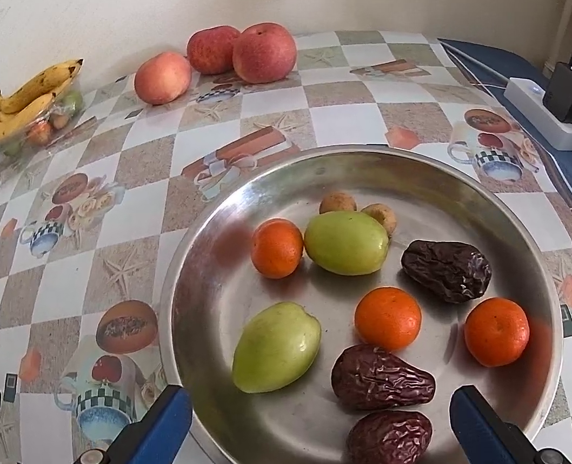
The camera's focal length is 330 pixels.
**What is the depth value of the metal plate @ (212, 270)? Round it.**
Approx. 21 cm

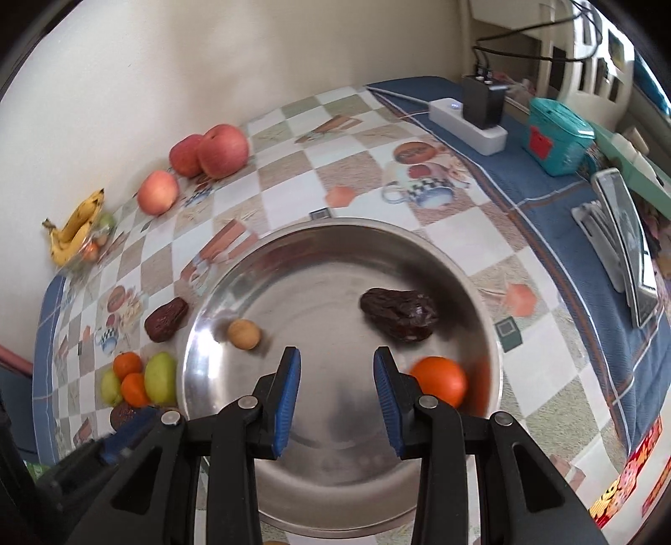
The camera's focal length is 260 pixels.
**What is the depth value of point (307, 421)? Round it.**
Approx. 17 cm

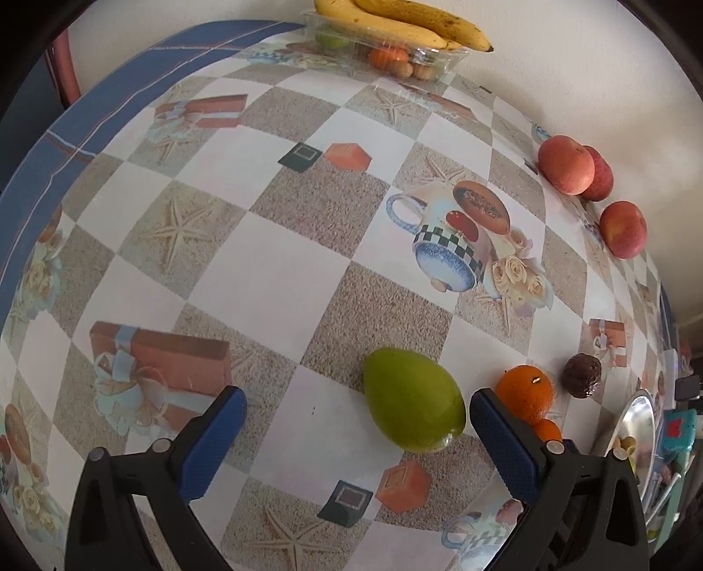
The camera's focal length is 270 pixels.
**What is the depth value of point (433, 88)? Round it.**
Approx. 23 cm

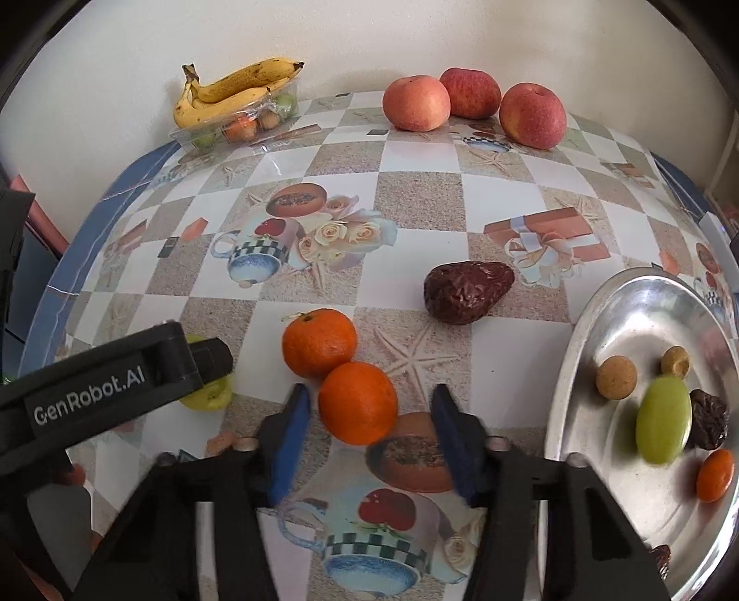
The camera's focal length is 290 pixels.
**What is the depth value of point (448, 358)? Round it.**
Approx. 14 cm

